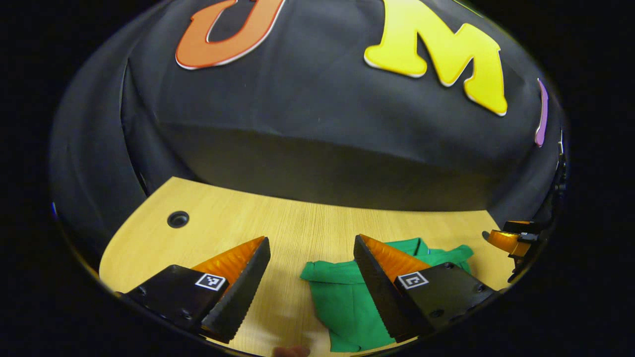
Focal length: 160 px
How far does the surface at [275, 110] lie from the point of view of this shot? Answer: ~0.205 metres
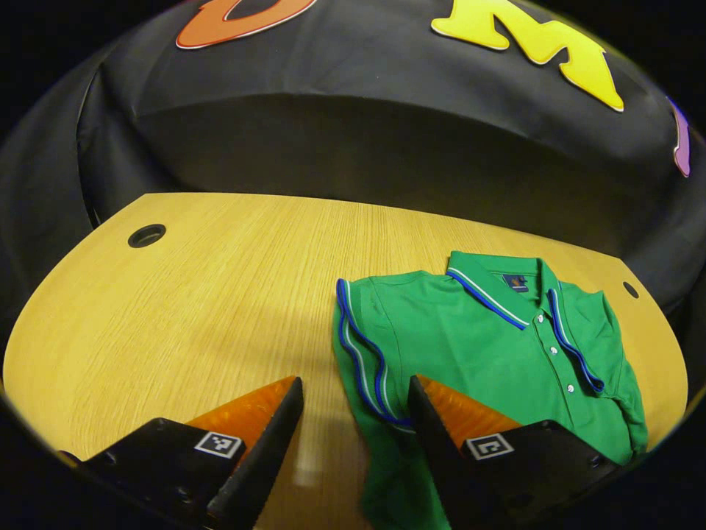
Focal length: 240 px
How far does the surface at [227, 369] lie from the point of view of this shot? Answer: ~0.130 metres
